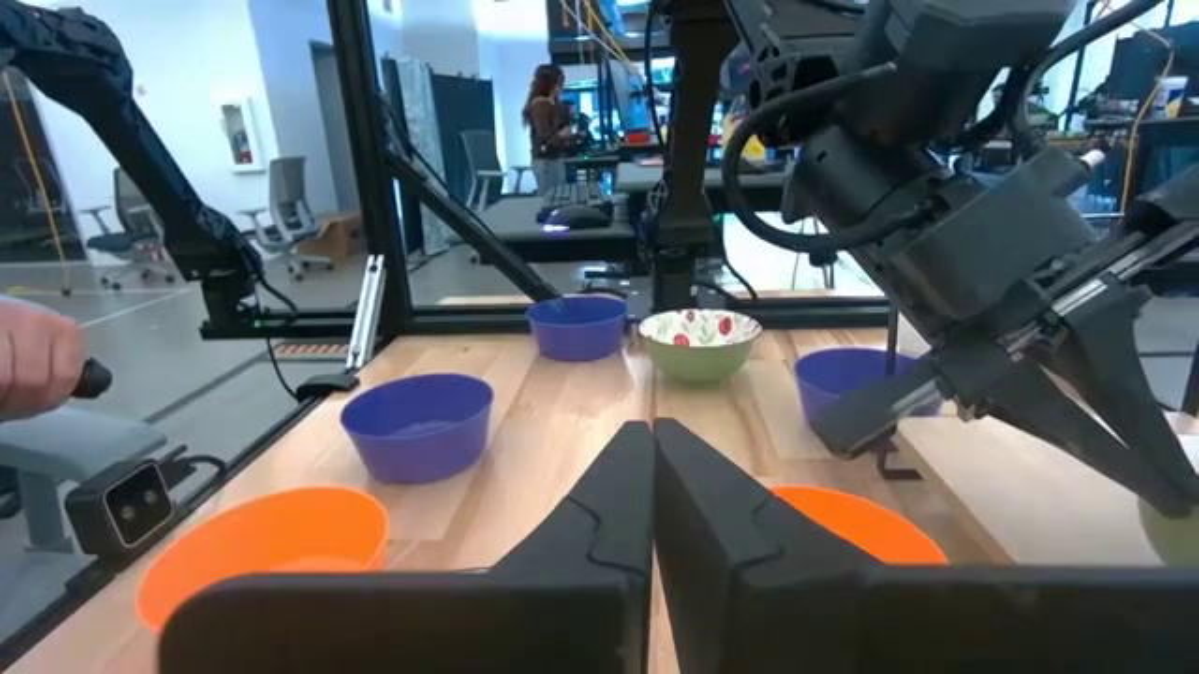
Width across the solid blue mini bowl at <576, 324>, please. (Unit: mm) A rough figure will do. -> 105 millimeters.
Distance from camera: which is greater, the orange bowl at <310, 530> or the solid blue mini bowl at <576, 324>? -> The solid blue mini bowl.
